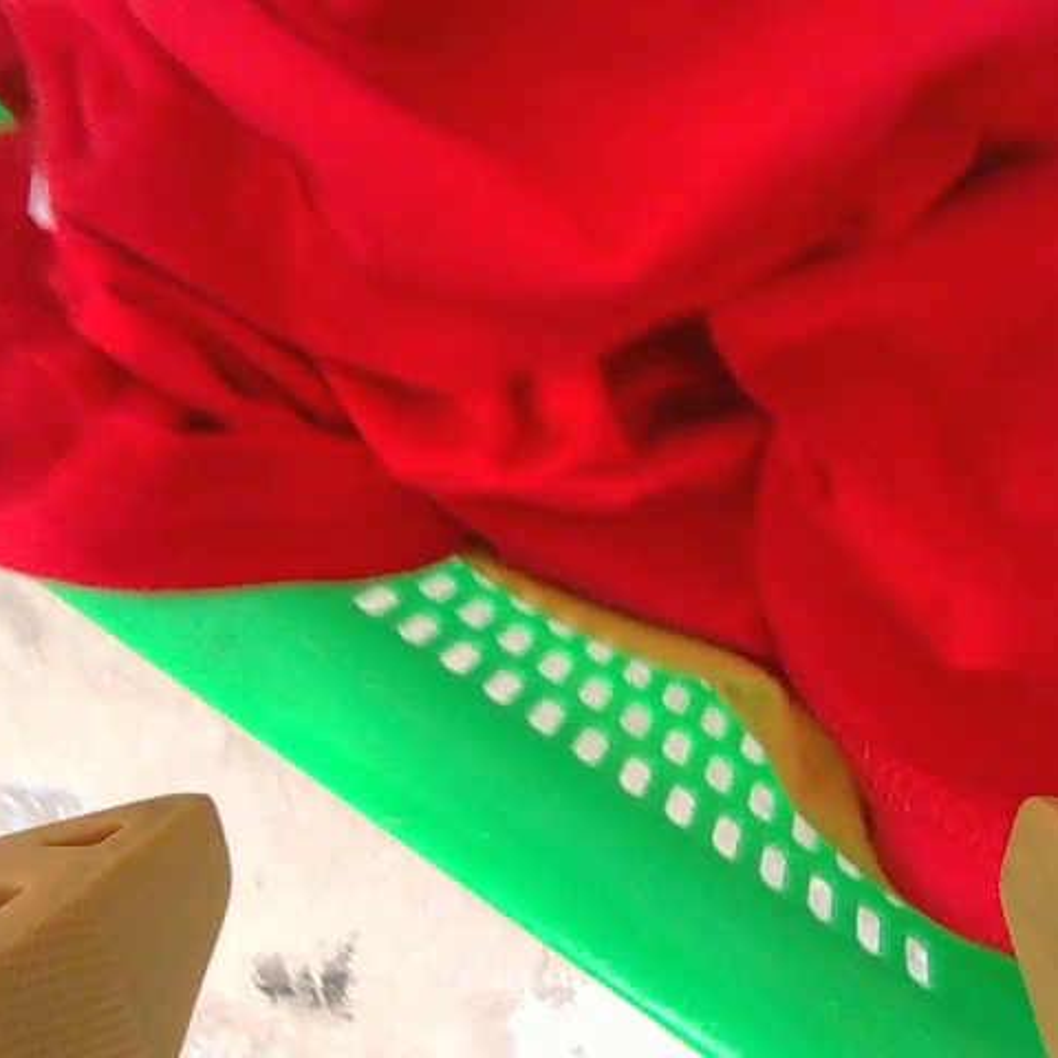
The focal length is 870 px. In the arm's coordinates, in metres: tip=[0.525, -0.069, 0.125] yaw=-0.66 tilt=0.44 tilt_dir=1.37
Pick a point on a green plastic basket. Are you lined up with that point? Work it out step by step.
Green plastic basket: pixel (576, 781)
Spot straight below the gripper: (659, 747)
Offset right in the image ~ -0.010 m
Offset up in the image ~ -0.002 m
Image right, in the arm's axes = (cos(yaw), sin(yaw)) = (cos(-0.66), sin(-0.66)) = (0.790, -0.613)
Image up, in the arm's axes = (-sin(yaw), cos(yaw)) = (0.613, 0.790)
Move = offset right * image right + offset up * image up = -0.010 * (0.790, -0.613) + (-0.002) * (0.613, 0.790) = (-0.009, 0.005) m
Target = tip + move = (0.525, -0.069) + (-0.009, 0.005) = (0.516, -0.064) m
Distance to move = sqrt((-0.009)**2 + 0.005**2) = 0.010 m
Lined up (within 0.02 m)? 0.010 < 0.02, so yes
